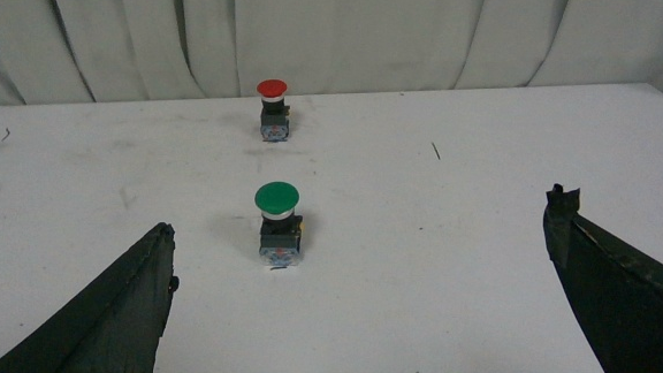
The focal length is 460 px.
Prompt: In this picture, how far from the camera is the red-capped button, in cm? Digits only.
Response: 58.5

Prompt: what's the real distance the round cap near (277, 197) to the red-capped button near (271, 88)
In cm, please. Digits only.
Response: 21.6

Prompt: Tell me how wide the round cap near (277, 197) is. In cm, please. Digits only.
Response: 3.5

